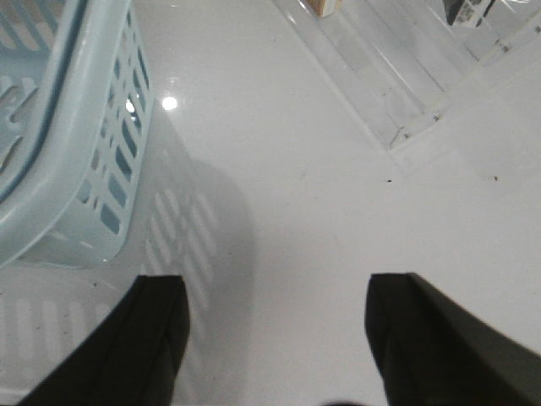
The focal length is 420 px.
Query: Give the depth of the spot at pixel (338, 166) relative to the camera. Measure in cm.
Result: 34.9 centimeters.
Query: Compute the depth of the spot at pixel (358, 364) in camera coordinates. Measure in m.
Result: 0.298 meters.
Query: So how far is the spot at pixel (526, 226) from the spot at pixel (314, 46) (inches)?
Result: 9.3 inches.
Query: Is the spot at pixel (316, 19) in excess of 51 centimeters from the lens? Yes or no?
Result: No.
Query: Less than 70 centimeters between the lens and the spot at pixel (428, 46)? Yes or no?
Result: Yes.
